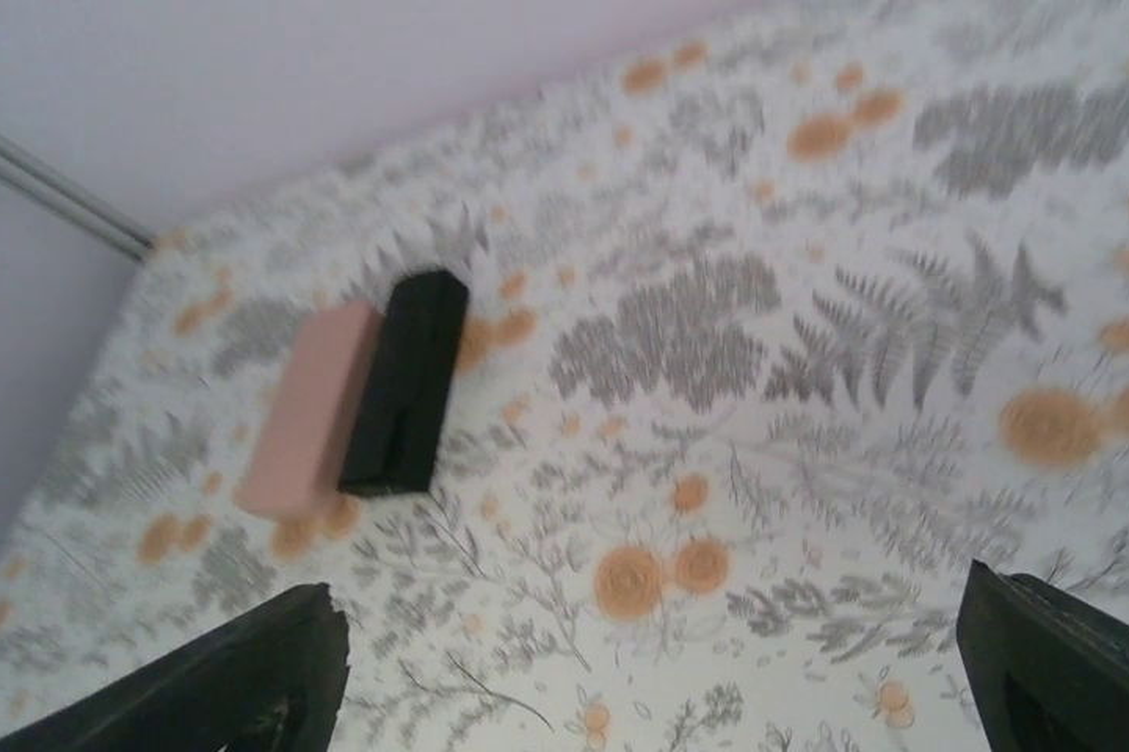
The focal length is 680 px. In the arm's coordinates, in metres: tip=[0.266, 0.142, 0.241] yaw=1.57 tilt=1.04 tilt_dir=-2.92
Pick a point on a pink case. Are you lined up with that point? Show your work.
Pink case: at (286, 489)
Spot straight below the gripper: (875, 740)
Offset right in the picture ≈ -0.345 m
Offset up in the picture ≈ 0.149 m
Picture right, in the arm's axes = (cos(yaw), sin(yaw)) = (cos(1.57), sin(1.57)) = (0.001, 1.000)
Picture up, in the arm's axes = (-sin(yaw), cos(yaw)) = (-1.000, 0.001)
Move = offset right * picture right + offset up * picture up = -0.345 * (0.001, 1.000) + 0.149 * (-1.000, 0.001) = (-0.149, -0.345) m
Target = tip + move = (0.266, 0.142) + (-0.149, -0.345) = (0.117, -0.203) m
Length of the move = sqrt((-0.149)^2 + (-0.345)^2) = 0.376 m
Lined up (within 0.02 m)? 0.376 >= 0.02, so no
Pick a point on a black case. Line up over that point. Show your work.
Black case: at (402, 408)
Spot straight below the gripper: (875, 740)
Offset right in the picture ≈ -0.258 m
Offset up in the picture ≈ 0.191 m
Picture right, in the arm's axes = (cos(yaw), sin(yaw)) = (cos(1.57), sin(1.57)) = (0.001, 1.000)
Picture up, in the arm's axes = (-sin(yaw), cos(yaw)) = (-1.000, 0.001)
Move = offset right * picture right + offset up * picture up = -0.258 * (0.001, 1.000) + 0.191 * (-1.000, 0.001) = (-0.191, -0.258) m
Target = tip + move = (0.266, 0.142) + (-0.191, -0.258) = (0.075, -0.116) m
Length of the move = sqrt((-0.191)^2 + (-0.258)^2) = 0.321 m
Lined up before moving (within 0.02 m)? 0.321 >= 0.02, so no
